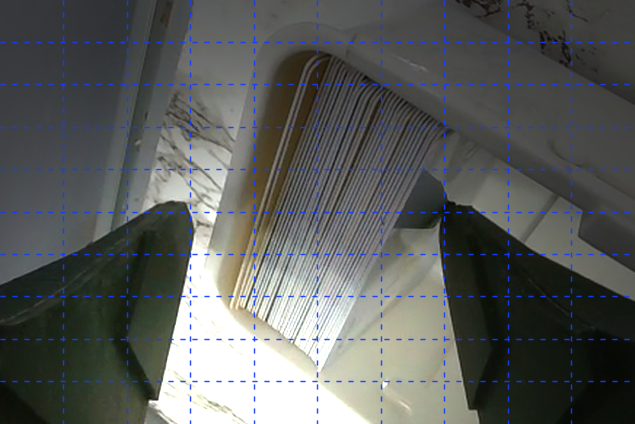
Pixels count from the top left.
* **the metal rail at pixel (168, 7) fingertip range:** 0.13 m
